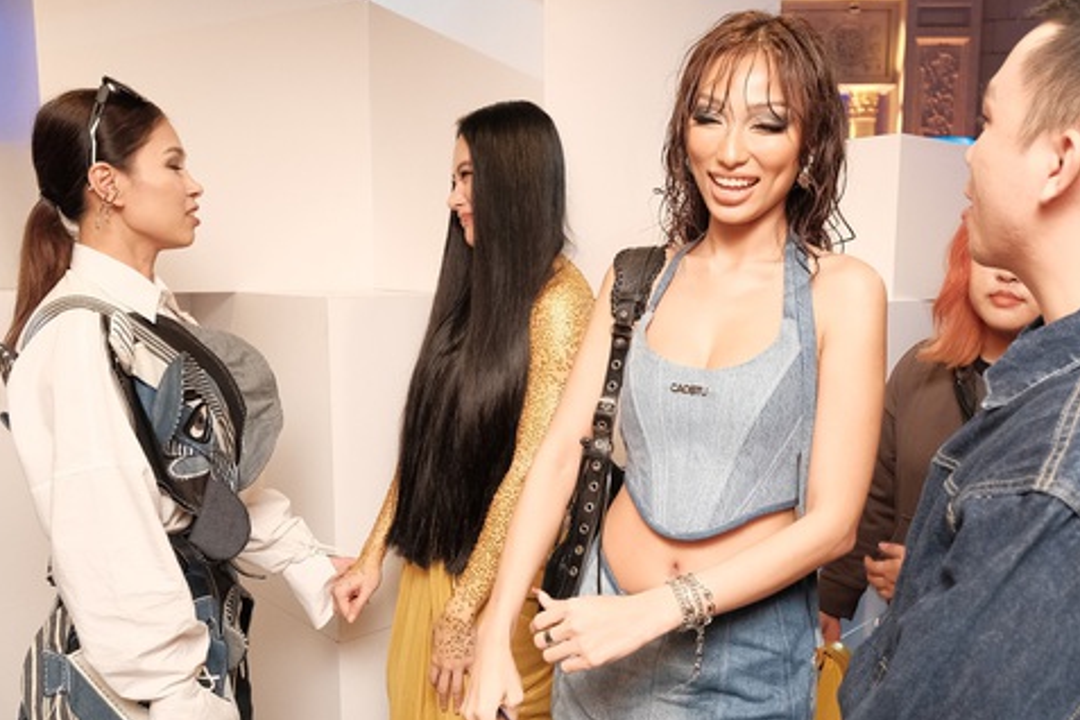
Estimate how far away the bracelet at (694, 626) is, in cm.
95.0
